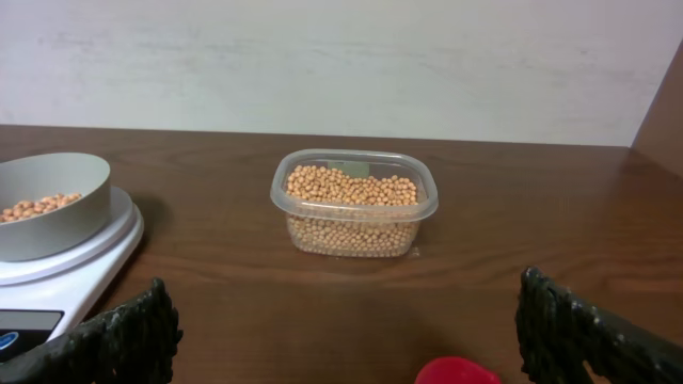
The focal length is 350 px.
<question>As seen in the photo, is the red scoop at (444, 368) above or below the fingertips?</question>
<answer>below</answer>
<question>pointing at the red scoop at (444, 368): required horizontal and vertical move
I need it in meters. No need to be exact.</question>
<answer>0.07 to the right; 0.12 down</answer>
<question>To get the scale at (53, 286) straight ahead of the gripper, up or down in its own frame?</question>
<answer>down</answer>
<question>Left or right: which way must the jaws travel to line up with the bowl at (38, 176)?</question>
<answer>left</answer>
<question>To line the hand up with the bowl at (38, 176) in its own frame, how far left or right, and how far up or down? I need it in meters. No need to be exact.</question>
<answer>0.29 to the left; 0.05 down</answer>
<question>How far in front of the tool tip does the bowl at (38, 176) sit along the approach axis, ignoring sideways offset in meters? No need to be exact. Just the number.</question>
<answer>0.23</answer>
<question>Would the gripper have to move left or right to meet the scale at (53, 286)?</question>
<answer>left</answer>
